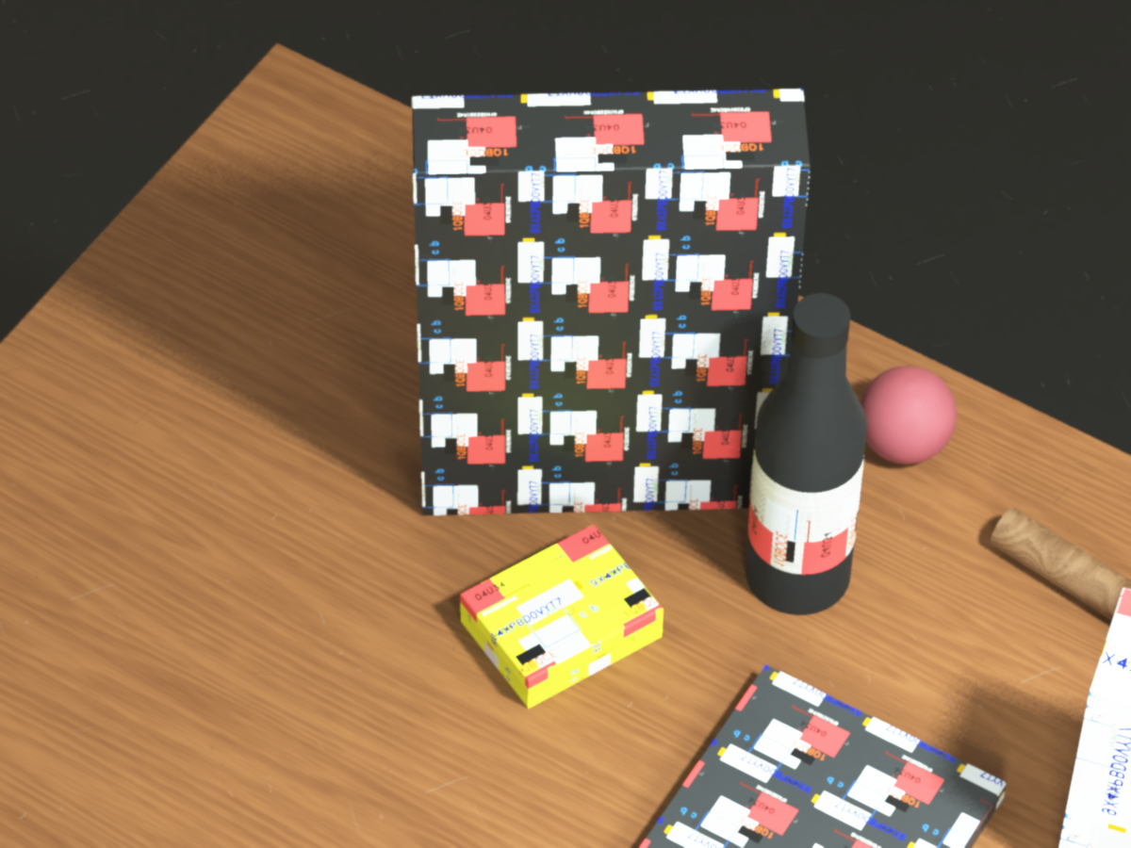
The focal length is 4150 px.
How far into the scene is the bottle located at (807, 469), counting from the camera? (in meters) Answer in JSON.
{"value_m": 2.23}
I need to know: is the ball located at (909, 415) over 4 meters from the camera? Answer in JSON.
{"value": false}
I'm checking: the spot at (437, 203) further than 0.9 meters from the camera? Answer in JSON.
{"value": true}
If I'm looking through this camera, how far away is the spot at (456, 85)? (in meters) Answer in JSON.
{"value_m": 3.49}
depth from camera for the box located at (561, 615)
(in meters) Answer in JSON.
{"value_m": 2.30}
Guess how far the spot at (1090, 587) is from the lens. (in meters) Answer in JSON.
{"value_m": 2.33}
